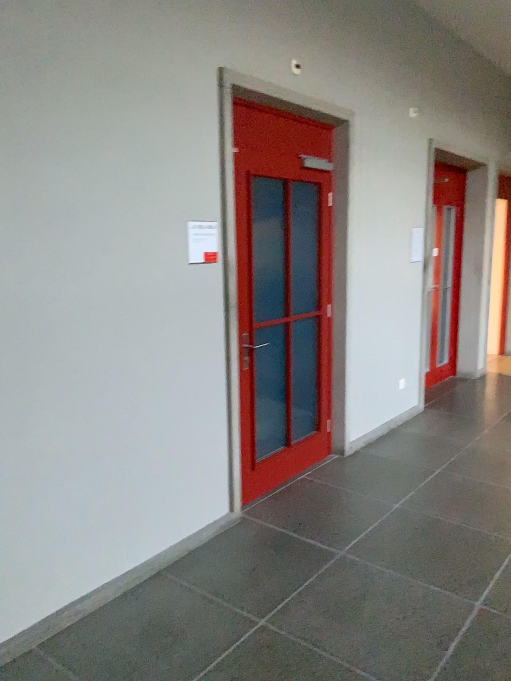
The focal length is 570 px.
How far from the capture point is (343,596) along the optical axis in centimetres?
260

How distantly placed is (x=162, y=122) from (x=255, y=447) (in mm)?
2526

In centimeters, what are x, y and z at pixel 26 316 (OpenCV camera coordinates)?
(-88, -6, 219)

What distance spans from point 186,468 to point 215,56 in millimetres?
2142

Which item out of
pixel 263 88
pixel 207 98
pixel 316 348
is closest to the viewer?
pixel 207 98

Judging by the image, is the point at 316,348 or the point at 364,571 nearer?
the point at 364,571

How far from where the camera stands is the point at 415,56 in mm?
4949

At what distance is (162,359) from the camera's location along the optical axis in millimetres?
2785

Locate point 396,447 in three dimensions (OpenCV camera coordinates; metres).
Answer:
(1.13, 0.91, 4.49)

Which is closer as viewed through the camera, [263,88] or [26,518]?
[26,518]

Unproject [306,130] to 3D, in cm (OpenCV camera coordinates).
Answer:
(34, -133, 372)

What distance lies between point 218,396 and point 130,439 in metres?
0.65

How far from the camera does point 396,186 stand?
15.8 ft

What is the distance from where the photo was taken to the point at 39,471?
2.29m

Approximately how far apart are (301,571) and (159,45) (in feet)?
8.50

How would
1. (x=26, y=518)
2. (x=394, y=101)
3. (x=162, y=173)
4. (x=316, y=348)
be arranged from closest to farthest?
(x=26, y=518)
(x=162, y=173)
(x=316, y=348)
(x=394, y=101)

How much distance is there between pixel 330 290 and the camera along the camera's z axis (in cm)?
405

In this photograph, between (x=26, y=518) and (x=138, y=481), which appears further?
(x=138, y=481)

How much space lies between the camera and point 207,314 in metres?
3.03

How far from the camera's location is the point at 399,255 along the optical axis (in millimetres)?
4961

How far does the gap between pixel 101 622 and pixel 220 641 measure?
1.74 feet

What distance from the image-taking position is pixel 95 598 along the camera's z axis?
2527mm

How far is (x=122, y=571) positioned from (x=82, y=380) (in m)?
0.97
